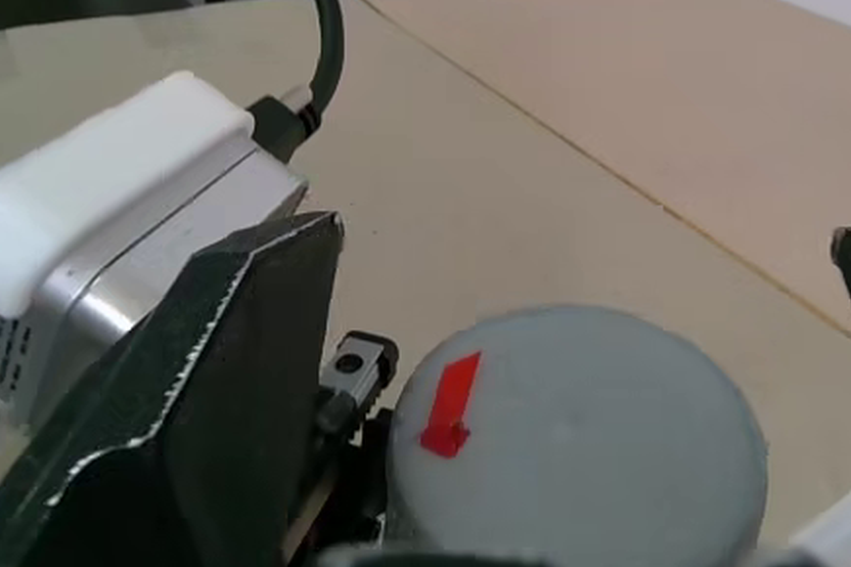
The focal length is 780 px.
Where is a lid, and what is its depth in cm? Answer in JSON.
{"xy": [578, 440], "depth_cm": 9.4}
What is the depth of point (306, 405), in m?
0.088
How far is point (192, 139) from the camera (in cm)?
12.1
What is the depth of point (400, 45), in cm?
60.9
